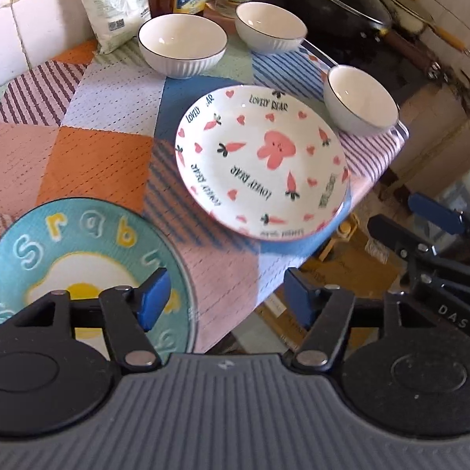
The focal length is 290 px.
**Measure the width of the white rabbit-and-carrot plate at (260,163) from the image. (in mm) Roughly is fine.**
199 millimeters

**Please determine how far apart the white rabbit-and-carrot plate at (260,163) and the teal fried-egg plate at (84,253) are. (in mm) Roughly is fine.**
212 millimeters

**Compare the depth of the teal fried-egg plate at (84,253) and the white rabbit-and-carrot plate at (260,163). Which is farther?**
the white rabbit-and-carrot plate

